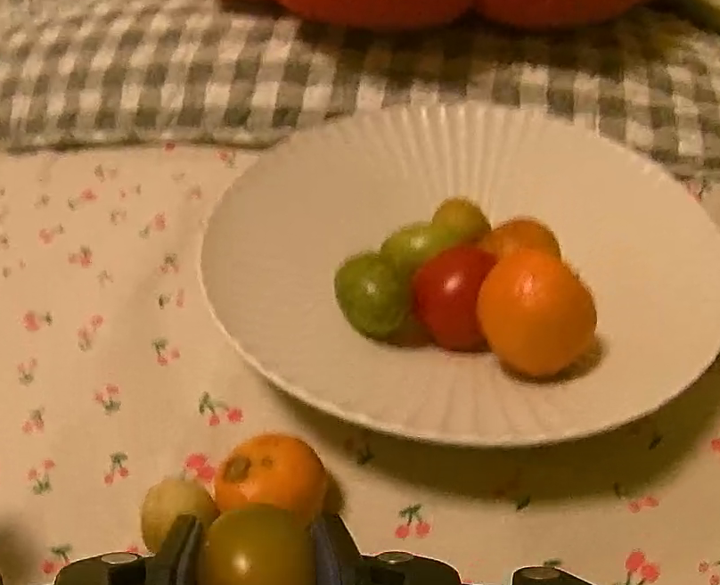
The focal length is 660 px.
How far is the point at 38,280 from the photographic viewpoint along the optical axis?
0.317m

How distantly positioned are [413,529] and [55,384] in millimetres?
160

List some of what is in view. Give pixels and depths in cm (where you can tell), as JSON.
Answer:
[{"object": "olive-green fruit", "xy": [257, 565], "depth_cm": 11.7}, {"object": "small pale yellow fruit", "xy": [175, 507]}, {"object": "orange fruit", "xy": [271, 481], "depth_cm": 19.0}, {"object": "white ribbed plate", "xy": [473, 164], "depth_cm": 32.7}]

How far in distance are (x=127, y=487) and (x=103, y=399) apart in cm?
4.5

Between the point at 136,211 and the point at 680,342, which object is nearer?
the point at 680,342

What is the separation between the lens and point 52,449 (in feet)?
0.758

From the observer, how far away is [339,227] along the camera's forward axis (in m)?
0.304

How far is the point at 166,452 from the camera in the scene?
22.9cm

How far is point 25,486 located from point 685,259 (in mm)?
276

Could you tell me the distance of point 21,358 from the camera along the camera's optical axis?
27.3 cm

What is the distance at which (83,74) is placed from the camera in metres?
0.418

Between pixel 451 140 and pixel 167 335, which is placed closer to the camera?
pixel 167 335

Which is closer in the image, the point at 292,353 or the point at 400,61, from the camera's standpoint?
the point at 292,353

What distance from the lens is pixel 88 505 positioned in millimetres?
211

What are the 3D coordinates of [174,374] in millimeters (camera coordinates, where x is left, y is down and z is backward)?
(74, 33, -259)

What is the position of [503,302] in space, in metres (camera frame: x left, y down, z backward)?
(-0.048, 0.003, -0.217)

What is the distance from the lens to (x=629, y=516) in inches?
7.93

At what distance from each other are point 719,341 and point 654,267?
63 millimetres
